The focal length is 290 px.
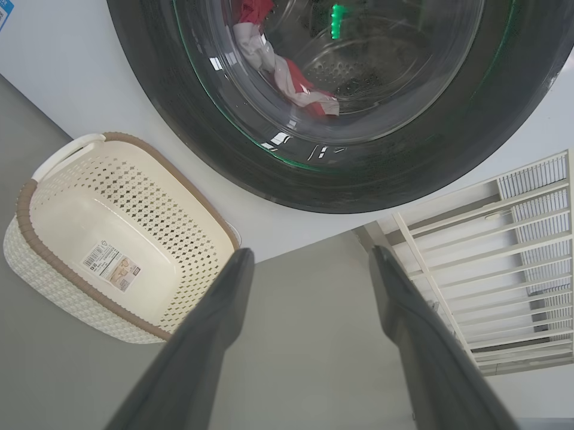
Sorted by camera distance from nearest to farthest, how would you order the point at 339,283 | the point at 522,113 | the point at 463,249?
the point at 522,113, the point at 339,283, the point at 463,249

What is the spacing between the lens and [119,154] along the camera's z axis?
46.2 centimetres

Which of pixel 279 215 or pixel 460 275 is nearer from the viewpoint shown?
pixel 279 215

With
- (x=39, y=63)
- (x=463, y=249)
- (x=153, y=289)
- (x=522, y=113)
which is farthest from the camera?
(x=463, y=249)

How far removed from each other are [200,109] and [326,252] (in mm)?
927

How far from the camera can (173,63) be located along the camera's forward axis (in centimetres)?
35.6

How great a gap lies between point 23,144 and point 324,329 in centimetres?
89.6

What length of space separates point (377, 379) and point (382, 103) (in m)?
1.183

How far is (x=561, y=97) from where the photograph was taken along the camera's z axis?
0.328 meters

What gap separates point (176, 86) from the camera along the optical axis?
0.369 m

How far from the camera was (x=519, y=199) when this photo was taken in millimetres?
1385

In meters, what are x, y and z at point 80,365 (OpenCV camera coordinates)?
(-0.287, 0.210, 0.406)

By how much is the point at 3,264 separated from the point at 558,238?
218.0 cm

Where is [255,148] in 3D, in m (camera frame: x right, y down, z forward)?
(-0.042, -0.090, 0.405)

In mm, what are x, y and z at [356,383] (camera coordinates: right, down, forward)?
(253, 622, 1009)

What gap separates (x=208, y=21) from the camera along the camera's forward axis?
36.0cm

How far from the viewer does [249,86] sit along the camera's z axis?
40.8 cm

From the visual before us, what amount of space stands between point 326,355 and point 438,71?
2.833 ft

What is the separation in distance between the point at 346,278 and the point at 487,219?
0.946 meters

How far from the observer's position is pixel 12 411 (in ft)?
1.091

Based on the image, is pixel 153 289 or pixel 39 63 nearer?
pixel 39 63

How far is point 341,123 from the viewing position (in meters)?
0.431

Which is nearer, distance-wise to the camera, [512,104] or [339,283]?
[512,104]
